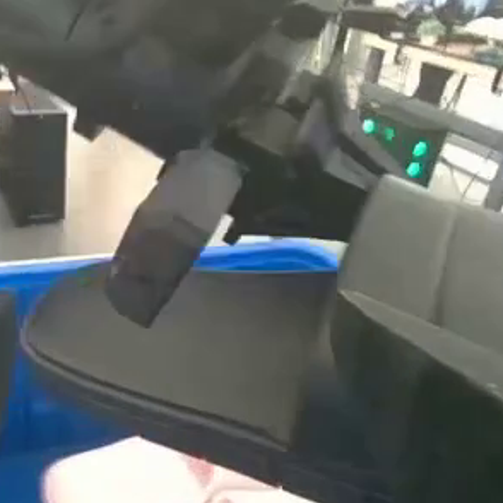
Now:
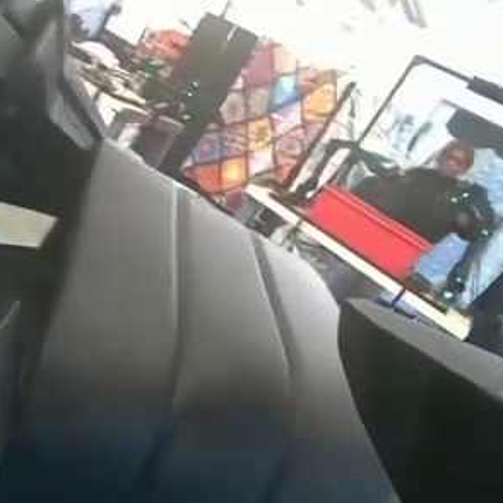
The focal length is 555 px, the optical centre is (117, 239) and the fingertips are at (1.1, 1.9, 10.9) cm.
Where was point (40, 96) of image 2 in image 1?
[313, 160]
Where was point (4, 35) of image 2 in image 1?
[280, 124]
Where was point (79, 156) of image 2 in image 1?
[360, 195]
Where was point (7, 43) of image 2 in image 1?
[281, 130]
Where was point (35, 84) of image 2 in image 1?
[306, 154]
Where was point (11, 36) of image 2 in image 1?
[286, 122]
